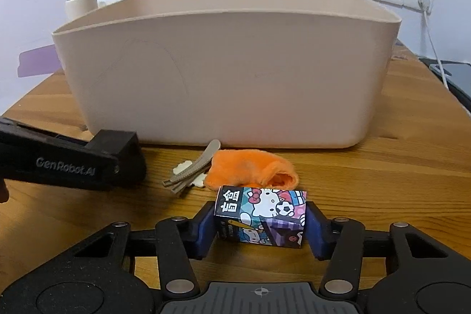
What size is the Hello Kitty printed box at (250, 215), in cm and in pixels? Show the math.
Actual span ≈ 4.3 cm
Endpoints: (215, 213), (304, 219)
Apparent span = √((304 − 215)² + (219 − 213)²) = 89 px
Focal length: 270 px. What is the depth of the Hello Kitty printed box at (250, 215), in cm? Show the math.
Depth = focal length × actual span ÷ apparent span = 270 × 4.3 ÷ 89 = 13.0 cm
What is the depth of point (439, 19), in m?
0.550
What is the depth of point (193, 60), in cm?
16.2
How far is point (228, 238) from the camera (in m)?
0.146
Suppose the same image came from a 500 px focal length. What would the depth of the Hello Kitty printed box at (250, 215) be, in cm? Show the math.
Depth = focal length × actual span ÷ apparent span = 500 × 4.3 ÷ 89 = 24.2 cm
